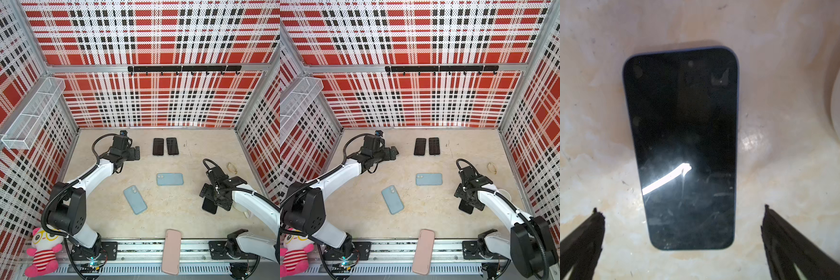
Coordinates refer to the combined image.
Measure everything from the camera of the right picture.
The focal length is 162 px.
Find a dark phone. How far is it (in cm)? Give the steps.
Location: (681, 145)
Edges: (678, 50), (698, 249)
Size in pixels = sqrt((698 - 678)^2 + (249 - 50)^2) = 200 px
Real size: about 14.6 cm
Distance from the camera = focal length * real size / size in pixels = 162 * 14.6 / 200 = 11.8 cm
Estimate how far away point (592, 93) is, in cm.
11.4
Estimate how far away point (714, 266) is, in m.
0.152
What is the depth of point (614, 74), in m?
0.110
